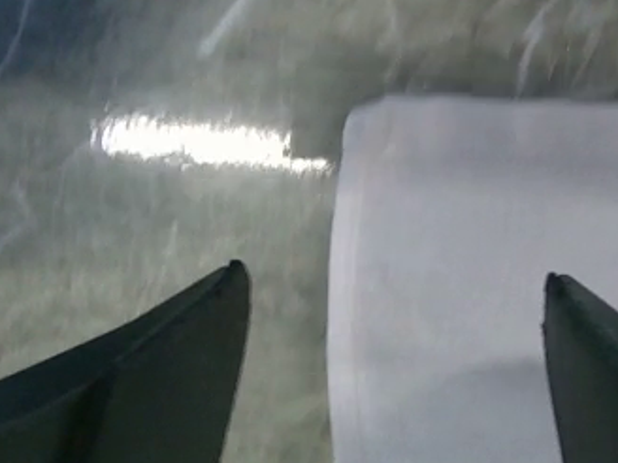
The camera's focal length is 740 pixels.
I want to know how far pixel (17,59) is from the camera.
A: 11.8 inches B: 8.1 inches

B

I want to know how far pixel (368,279) is from the camera.
A: 8.6 inches B: 5.3 inches

A

I want to know how far pixel (536,123) is from the camera.
A: 1.5 inches B: 2.6 inches C: 4.4 inches D: 7.5 inches

D

I want to know how far pixel (475,375) is from the camera.
A: 17.7 inches B: 35.1 inches C: 4.5 inches D: 9.0 inches

D

I want to know how far pixel (296,204) is from the camera.
A: 17.3 inches B: 8.3 inches C: 4.0 inches D: 1.9 inches

B

I want to know how far pixel (238,279) is from the camera.
A: 10.9 inches B: 5.9 inches C: 19.9 inches

B

Range to pixel (464,448)?
A: 9.5 inches B: 18.4 inches

A

